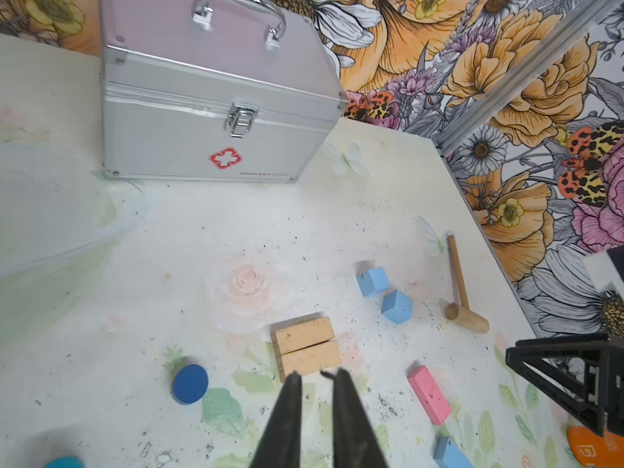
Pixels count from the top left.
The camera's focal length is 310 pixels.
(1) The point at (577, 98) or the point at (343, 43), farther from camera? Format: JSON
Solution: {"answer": "point at (577, 98)"}
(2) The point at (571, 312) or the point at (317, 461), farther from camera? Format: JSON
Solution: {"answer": "point at (571, 312)"}
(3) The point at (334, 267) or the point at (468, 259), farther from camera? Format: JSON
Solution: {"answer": "point at (468, 259)"}
